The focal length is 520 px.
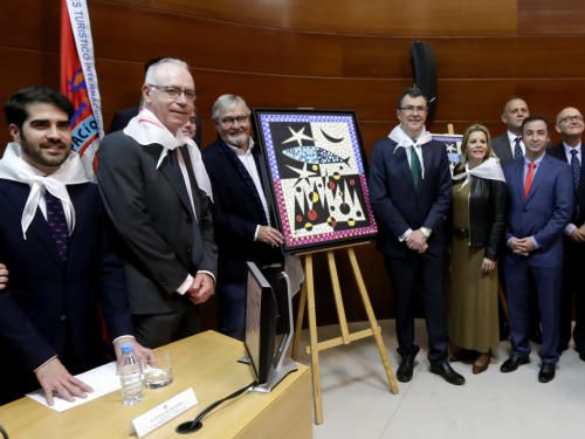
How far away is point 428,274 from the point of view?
3.04 meters

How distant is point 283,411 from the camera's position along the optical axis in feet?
4.93

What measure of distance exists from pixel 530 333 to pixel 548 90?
193cm

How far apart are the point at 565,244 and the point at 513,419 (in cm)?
119

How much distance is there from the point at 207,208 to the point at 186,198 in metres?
0.21

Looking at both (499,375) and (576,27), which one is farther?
(576,27)

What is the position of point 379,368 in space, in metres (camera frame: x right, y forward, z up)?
(0.58, 3.34, -0.97)

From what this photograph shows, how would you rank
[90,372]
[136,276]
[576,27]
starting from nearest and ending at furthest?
[90,372], [136,276], [576,27]

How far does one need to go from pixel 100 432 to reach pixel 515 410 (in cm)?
213

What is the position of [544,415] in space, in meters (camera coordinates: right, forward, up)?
(1.33, 2.54, -1.04)

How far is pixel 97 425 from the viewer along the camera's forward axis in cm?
138

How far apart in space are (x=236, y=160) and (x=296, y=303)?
1.28m

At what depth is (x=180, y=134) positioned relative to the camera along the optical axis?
224 centimetres

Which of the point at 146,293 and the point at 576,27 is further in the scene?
the point at 576,27

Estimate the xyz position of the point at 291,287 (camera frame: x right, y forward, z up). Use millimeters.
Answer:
(16, 3022, -384)

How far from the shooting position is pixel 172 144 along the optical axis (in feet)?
7.03

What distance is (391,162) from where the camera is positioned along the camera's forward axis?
3044 mm

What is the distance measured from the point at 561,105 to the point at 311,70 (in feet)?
6.58

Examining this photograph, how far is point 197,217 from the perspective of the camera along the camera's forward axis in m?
2.26

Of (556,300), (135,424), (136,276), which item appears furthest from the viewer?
(556,300)

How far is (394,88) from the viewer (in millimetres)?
4088

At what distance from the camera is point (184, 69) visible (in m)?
2.13

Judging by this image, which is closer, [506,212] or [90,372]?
[90,372]
